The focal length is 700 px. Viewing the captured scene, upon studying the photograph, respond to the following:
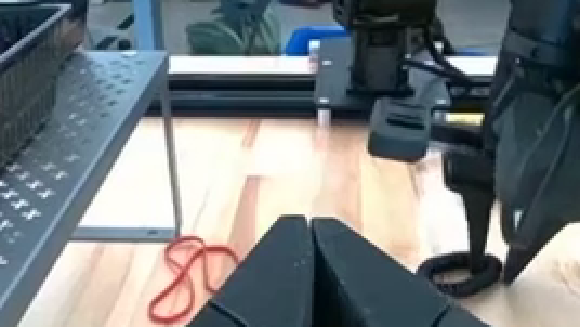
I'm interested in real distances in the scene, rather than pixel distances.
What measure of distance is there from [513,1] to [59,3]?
23.8cm

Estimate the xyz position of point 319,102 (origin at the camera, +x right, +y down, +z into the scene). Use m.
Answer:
(0.026, -0.058, 0.670)

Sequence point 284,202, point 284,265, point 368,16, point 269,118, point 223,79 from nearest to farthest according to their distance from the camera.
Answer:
point 284,265
point 284,202
point 368,16
point 269,118
point 223,79

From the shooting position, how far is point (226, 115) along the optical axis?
0.69m

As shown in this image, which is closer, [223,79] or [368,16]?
[368,16]

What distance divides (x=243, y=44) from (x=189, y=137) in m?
1.64

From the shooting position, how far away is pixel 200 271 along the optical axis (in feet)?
1.51

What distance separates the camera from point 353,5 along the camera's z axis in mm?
621

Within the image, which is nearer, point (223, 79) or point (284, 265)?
point (284, 265)

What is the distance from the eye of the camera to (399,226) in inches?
20.05

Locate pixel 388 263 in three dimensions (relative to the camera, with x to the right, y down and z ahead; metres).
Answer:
(0.012, 0.012, 0.087)

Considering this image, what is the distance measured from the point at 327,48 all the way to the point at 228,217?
32.3 centimetres

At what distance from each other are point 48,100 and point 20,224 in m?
0.10

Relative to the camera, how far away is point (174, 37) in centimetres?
278.4

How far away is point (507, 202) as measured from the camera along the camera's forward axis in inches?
13.75

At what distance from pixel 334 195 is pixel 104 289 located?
192mm

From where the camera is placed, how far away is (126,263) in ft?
1.54

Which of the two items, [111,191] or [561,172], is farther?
[111,191]

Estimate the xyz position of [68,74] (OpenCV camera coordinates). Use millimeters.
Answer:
(-130, -52, 402)

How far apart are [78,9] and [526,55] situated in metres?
0.24

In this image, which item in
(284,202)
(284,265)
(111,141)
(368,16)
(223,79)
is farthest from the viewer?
(223,79)

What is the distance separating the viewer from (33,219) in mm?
262

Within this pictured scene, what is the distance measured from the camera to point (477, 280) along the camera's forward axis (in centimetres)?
44.2
